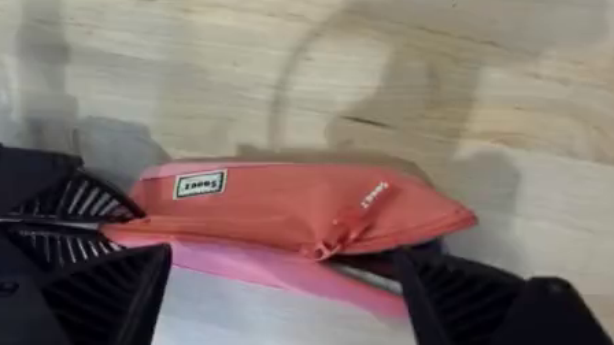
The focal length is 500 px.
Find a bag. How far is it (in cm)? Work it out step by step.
Location: (254, 219)
Edges: (274, 285), (302, 164)
Size in pixels = √((302 − 274)² + (285 − 164)²) = 124 px
True size ≈ 8.0 cm
Depth = focal length × true size ÷ size in pixels = 500 × 8.0 ÷ 124 = 32.3 cm
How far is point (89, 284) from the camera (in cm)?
15.4
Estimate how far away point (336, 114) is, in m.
0.347
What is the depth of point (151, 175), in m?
0.354
